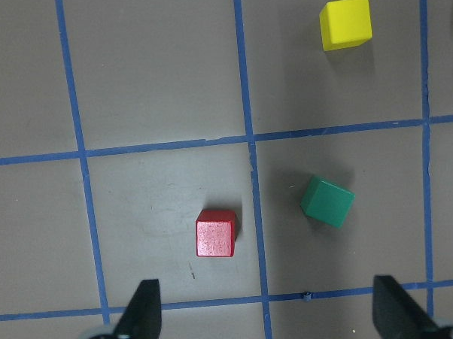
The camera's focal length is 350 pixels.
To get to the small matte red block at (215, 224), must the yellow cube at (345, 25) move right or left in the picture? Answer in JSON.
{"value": "left"}
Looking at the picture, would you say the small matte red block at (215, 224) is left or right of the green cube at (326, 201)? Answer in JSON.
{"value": "left"}
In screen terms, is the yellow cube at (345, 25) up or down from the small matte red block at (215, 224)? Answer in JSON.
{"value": "up"}
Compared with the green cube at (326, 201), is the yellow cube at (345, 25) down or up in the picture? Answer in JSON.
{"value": "up"}
